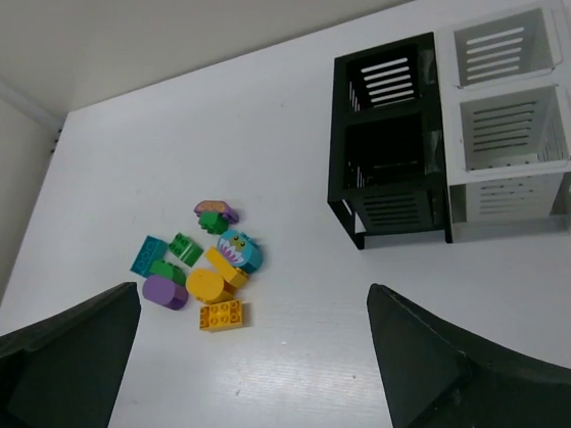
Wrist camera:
(1) Give me the side offset to the purple lego seen at (163, 291), measured from the fingertips. Measure in cm. Answer in JSON. Positive means right.
Solution: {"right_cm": -14.1}
(2) how far in front of the tool tip is the purple lego seen at (163, 291), along the approach
Measure in cm. Answer in JSON.
Solution: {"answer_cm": 22.8}
(3) Left of the end effector or right of it, where's the green lego seen at (211, 222)? Answer in JSON.
Solution: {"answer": "left"}
(4) Estimate the camera's range to the green lego seen at (211, 222). Measure in cm. Answer in JSON.
Solution: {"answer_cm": 57.4}
